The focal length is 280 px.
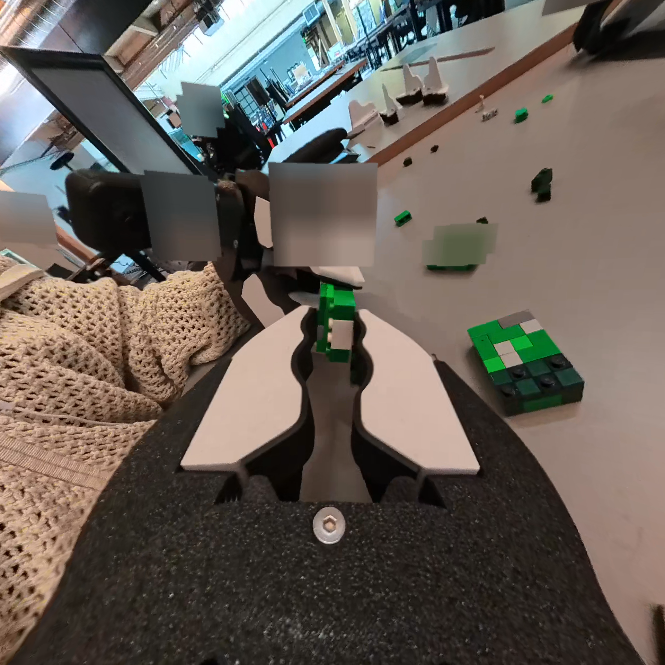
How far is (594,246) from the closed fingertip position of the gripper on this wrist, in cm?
17.2

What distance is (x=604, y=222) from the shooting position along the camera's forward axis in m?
0.181

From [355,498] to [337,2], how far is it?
7.257m

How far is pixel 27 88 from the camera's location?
125.93 inches

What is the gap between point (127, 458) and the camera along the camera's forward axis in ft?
0.210

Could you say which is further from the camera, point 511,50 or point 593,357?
point 511,50

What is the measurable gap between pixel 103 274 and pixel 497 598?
4.580 meters

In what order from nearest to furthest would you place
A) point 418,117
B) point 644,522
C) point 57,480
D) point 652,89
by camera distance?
point 644,522 < point 57,480 < point 652,89 < point 418,117

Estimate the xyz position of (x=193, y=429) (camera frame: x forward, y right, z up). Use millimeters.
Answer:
(70, -35, -24)

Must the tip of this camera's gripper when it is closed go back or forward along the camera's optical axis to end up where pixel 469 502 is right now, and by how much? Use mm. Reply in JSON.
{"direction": "back", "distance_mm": 87}

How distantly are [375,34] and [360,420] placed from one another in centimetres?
635.9

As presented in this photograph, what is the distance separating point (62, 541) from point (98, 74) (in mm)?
840

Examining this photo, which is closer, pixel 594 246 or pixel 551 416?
pixel 551 416

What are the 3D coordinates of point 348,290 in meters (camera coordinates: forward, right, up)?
(0.136, 0.008, 0.020)

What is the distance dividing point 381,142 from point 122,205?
0.463 metres

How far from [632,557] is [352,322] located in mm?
125

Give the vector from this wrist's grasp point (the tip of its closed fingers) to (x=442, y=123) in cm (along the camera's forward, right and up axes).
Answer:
(29.4, 17.3, 31.8)

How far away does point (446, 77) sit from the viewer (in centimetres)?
54.2

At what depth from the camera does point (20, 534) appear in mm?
184

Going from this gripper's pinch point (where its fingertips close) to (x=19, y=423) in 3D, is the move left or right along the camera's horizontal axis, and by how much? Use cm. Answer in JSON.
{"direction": "left", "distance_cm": 23.0}

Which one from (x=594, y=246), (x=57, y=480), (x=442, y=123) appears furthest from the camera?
(x=442, y=123)

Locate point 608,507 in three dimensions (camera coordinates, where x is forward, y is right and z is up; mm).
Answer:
(104, 102, -65)

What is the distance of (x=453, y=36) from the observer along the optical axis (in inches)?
32.04

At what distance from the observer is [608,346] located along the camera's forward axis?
0.136 metres

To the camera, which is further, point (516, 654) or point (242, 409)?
point (242, 409)

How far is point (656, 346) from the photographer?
126 mm

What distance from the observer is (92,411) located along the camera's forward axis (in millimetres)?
255
